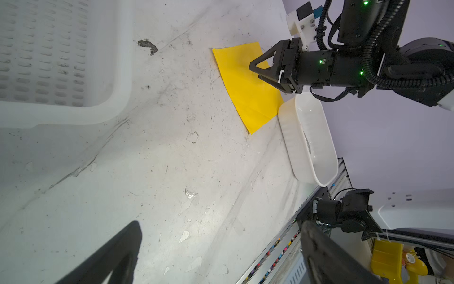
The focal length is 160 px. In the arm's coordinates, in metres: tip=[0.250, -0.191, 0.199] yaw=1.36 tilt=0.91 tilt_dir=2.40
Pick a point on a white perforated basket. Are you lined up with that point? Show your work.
White perforated basket: pixel (67, 42)
Spot straight below the gripper: (154, 207)
Gap right in the picture ≈ -0.136 m
Gap up in the picture ≈ 0.202 m
Picture right, in the arm's axes = (cos(yaw), sin(yaw)) = (cos(1.36), sin(1.36)) = (0.209, 0.978)
Picture up, in the arm's axes = (-sin(yaw), cos(yaw)) = (-0.978, 0.209)
Move = gap right * picture right + gap up * picture up = -0.136 * (0.209, 0.978) + 0.202 * (-0.978, 0.209) = (-0.226, -0.091) m
Goal = tip + move = (0.250, -0.191) + (-0.226, -0.091) = (0.024, -0.282) m
Distance to move = sqrt((-0.226)^2 + (-0.091)^2) = 0.244 m
Lined up (within 0.02 m)? 0.244 >= 0.02, so no
